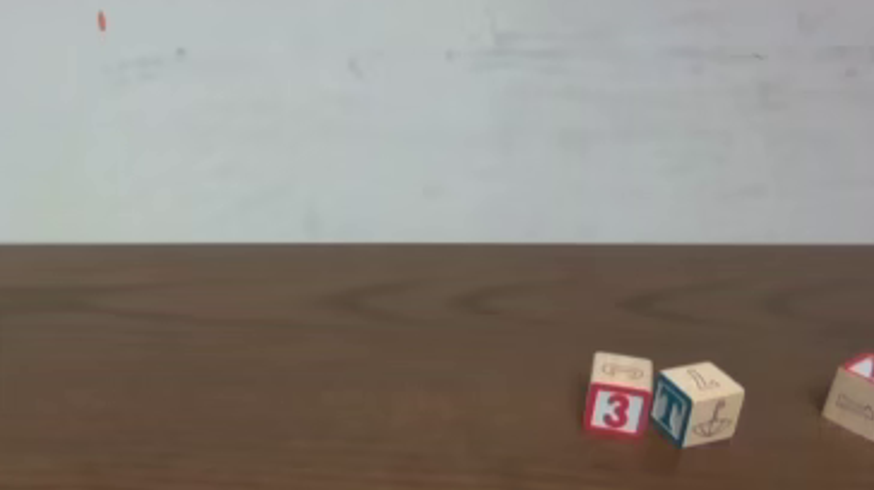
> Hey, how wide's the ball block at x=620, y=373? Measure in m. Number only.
0.030
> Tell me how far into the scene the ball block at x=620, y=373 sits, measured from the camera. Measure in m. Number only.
0.389
